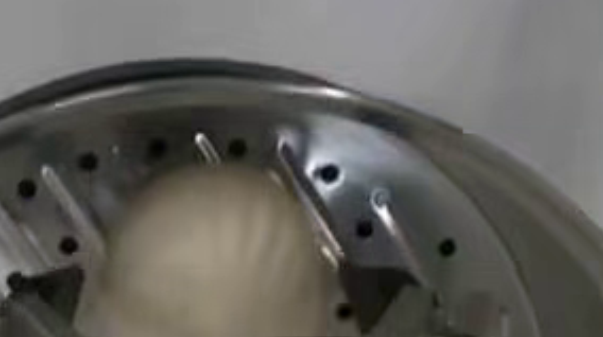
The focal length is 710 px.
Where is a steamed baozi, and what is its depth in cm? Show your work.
Position in the image: (202, 253)
Edge pixels: (107, 254), (317, 248)
Size in pixels = sqrt((317 - 107)**2 + (254 - 248)**2) = 210 px
True size ~ 6.9 cm
Depth = focal length * true size / size in pixels = 710 * 6.9 / 210 = 23.3 cm
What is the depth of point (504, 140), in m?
0.406
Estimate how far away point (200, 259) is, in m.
0.228
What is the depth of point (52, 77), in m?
0.379
